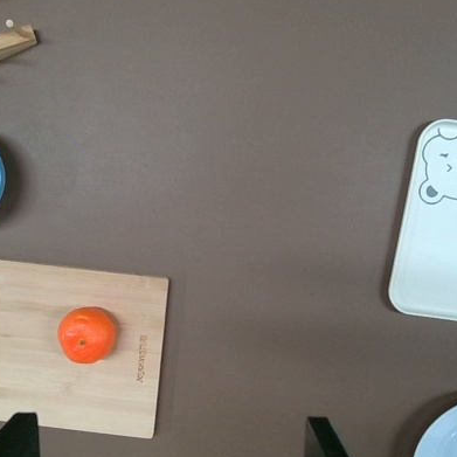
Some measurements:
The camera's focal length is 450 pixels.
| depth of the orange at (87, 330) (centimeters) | 58 |
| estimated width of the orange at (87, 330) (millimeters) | 73 |
